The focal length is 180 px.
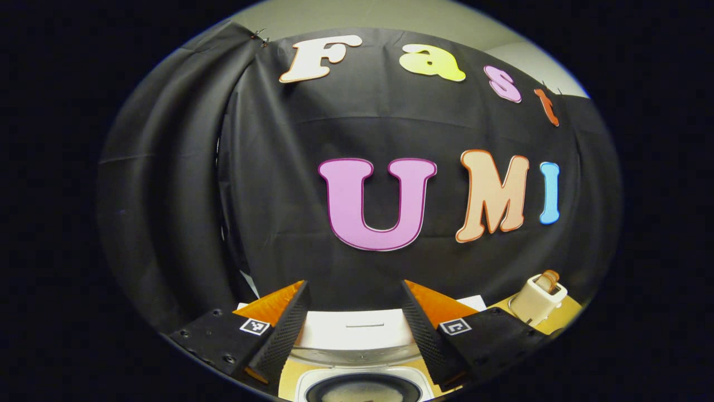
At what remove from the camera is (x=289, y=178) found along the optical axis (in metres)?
0.429

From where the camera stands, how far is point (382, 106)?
1.291 ft

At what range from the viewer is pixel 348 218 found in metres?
0.453

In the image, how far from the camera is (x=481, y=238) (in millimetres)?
444

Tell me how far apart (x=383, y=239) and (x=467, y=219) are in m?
0.246

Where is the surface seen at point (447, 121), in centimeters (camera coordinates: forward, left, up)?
(38.2, -24.0, 25.1)

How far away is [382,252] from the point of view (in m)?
0.467

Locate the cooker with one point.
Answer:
(362, 385)

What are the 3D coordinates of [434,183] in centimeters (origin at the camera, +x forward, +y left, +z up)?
(41.8, -19.7, 6.1)

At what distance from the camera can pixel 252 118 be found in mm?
374

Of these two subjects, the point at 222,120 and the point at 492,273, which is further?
the point at 492,273

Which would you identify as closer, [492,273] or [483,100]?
[483,100]

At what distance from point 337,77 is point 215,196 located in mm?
500

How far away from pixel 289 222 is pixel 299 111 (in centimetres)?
34.6

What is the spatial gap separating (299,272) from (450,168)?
51.4 cm

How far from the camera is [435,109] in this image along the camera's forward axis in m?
0.380

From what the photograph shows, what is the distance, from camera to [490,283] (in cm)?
47.3

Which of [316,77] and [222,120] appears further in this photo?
[316,77]
